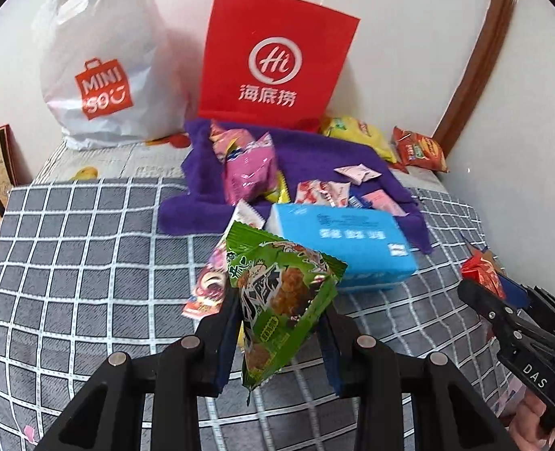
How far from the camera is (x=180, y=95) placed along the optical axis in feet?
1.17

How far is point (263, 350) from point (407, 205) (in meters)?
0.36

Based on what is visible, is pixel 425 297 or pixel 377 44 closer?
pixel 425 297

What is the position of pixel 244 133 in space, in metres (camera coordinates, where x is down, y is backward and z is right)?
(-0.130, -0.333, -0.047)

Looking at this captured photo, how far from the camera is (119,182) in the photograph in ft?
0.90

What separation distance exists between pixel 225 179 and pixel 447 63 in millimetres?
691

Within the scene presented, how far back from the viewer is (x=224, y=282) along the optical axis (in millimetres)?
211

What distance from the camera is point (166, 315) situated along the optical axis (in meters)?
0.20

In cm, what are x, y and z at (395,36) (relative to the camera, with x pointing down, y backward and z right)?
(-44.9, -40.8, 27.7)

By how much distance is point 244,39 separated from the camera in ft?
0.98

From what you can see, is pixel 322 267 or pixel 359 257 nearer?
pixel 322 267

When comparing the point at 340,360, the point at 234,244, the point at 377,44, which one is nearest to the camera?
the point at 340,360

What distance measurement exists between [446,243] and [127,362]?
473 mm

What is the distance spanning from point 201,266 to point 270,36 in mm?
344

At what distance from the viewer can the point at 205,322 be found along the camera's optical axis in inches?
3.35

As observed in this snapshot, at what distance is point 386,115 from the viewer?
576 millimetres

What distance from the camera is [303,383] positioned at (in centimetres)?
18.5

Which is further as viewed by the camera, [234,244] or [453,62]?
[453,62]

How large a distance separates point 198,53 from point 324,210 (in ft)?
1.31

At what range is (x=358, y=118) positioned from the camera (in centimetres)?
57.2

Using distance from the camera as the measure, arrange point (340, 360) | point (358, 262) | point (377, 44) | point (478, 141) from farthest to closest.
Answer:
point (478, 141)
point (377, 44)
point (358, 262)
point (340, 360)

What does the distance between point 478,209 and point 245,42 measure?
70.6 centimetres

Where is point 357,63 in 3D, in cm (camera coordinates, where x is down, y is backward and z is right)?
(-37.6, -46.1, 18.5)
